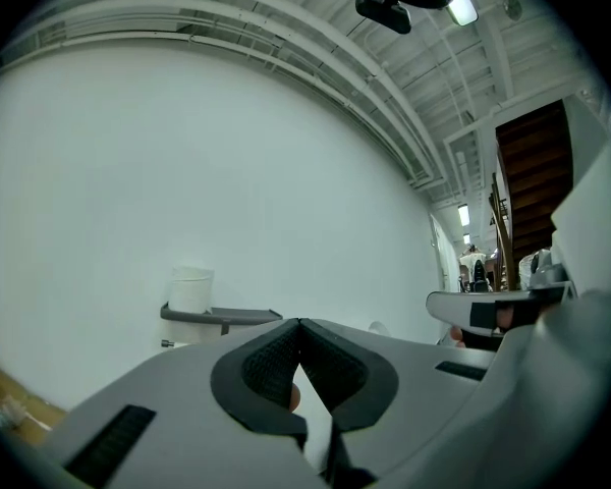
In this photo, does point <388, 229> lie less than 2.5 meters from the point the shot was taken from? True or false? True
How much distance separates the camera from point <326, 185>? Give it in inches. 31.6 inches
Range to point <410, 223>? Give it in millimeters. 1560 millimeters
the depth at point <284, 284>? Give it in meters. 0.531 meters
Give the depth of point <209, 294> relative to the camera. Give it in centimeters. 33.5 centimeters
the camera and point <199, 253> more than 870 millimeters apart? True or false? False
